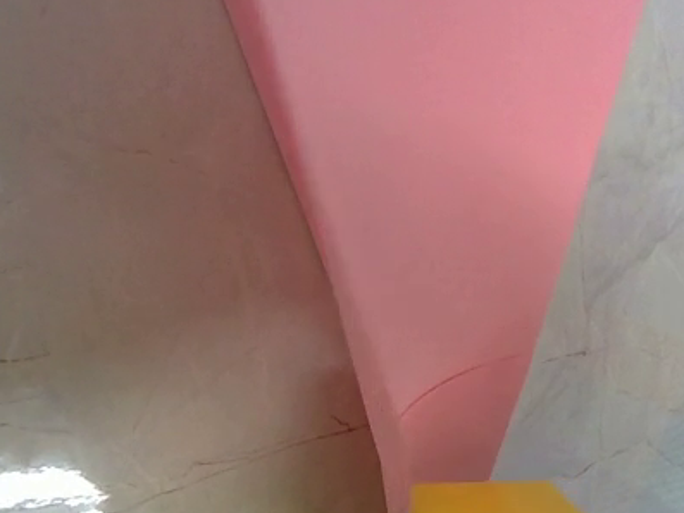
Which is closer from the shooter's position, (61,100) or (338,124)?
(61,100)

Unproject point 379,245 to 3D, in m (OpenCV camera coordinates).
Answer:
(0.008, -0.002, 0.141)

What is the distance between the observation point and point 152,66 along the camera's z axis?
0.104 meters

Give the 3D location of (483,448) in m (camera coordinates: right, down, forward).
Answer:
(0.034, 0.046, 0.158)

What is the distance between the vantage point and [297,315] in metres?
0.134

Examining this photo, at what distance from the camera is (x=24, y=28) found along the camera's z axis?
9.3cm

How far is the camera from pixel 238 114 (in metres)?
0.114

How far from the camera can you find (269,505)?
0.142m

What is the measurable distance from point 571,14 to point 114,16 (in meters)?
0.109

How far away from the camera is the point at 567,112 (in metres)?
0.170

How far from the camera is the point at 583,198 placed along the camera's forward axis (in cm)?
18.5

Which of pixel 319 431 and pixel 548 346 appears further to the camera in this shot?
pixel 548 346

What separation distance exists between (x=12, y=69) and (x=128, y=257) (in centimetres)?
3.1

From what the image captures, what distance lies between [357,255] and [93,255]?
52 millimetres

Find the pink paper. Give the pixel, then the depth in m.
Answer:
(443, 147), 0.146 m

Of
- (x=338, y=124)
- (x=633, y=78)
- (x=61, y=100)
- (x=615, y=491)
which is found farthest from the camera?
(x=615, y=491)

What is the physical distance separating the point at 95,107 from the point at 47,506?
0.064m

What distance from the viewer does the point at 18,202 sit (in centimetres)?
9.7
